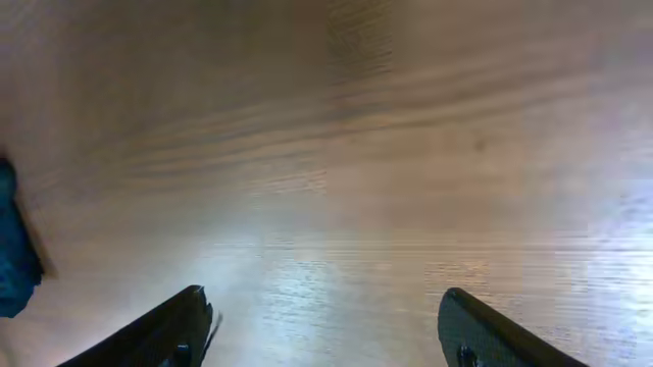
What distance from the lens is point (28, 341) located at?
63.3cm

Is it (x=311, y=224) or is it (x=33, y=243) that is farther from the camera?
(x=33, y=243)

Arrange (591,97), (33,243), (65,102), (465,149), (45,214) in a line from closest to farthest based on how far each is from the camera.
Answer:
(591,97)
(465,149)
(65,102)
(45,214)
(33,243)

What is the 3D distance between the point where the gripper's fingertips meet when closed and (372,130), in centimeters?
11.7

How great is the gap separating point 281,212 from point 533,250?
0.156 meters

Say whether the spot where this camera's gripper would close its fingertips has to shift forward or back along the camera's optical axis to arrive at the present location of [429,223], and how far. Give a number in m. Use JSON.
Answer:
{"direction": "forward", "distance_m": 0.096}

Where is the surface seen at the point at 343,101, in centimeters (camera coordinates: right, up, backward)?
(1.1, 4.7, -19.1)

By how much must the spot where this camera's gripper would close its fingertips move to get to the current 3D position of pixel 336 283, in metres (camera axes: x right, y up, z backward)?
(0.009, -0.038, -0.142)

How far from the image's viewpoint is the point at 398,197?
0.637 feet

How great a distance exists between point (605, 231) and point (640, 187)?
2.4 cm

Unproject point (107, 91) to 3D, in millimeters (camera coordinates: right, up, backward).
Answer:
(-187, 79, -284)

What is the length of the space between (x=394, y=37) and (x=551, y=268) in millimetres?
143

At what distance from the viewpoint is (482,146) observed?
16.5 cm

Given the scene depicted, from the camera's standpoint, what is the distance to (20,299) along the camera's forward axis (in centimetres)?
45.5

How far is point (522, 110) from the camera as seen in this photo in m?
0.153

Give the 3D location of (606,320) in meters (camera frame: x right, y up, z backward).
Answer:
(0.142, -0.069, -0.165)

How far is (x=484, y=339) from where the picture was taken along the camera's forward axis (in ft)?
0.231

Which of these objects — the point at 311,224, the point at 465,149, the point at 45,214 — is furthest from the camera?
the point at 45,214

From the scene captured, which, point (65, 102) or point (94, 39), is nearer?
point (94, 39)

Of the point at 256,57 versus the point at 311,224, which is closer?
the point at 256,57

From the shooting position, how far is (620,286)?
0.516 ft

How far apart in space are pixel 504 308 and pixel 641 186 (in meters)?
0.090

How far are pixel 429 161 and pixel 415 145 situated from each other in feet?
0.037

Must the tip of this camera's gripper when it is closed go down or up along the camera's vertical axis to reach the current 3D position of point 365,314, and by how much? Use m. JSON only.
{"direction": "down", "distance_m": 0.059}

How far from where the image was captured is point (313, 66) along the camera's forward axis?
19.2 centimetres

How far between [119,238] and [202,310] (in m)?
0.322

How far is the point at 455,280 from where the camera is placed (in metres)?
0.195
